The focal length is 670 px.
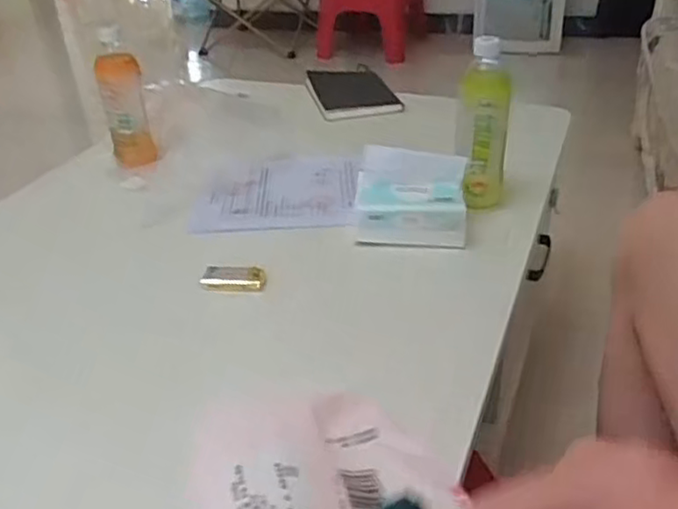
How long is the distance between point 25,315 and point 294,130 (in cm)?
52.7

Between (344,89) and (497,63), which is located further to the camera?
(497,63)

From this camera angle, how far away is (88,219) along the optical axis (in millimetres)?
1025

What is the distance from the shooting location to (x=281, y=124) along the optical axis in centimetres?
101.9

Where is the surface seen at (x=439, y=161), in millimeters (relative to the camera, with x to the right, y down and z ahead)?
(118, -109, 788)

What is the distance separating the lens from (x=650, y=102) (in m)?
1.488

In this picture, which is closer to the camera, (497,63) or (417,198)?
(417,198)

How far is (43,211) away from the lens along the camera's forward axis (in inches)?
39.61

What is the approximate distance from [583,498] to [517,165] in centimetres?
81.4

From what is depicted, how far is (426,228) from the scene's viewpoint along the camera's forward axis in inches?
30.69

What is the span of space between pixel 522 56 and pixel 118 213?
199.6cm

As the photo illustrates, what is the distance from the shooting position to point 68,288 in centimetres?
108.5

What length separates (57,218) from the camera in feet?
3.337

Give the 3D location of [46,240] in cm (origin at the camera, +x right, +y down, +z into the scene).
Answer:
(-45.4, -2.3, 103.6)

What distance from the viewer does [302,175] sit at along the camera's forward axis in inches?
36.34

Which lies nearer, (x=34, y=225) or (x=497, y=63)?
(x=34, y=225)

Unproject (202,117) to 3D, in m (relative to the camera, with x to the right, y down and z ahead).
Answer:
(-0.199, -0.200, 0.973)

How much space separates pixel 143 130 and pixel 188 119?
0.215 feet

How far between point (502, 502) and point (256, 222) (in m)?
0.688

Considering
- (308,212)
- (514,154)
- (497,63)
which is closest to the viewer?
(308,212)

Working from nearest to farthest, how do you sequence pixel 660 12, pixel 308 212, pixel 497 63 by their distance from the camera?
pixel 308 212 < pixel 660 12 < pixel 497 63

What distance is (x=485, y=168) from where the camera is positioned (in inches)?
32.60

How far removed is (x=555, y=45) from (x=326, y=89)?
67.87 inches
